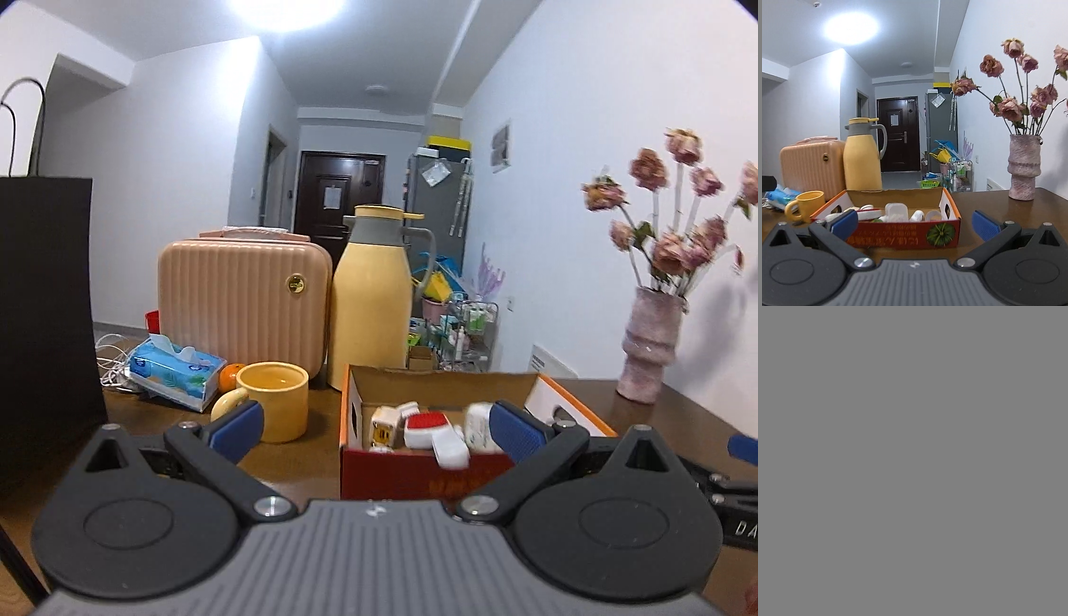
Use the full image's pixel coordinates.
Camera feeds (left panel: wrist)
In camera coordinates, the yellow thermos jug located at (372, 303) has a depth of 56 cm.
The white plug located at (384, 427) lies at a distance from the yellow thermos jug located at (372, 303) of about 21 cm.
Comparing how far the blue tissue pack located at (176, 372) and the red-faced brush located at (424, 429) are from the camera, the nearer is the red-faced brush.
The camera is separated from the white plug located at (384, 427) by 43 cm.
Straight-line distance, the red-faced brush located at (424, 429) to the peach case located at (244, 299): 35 cm.
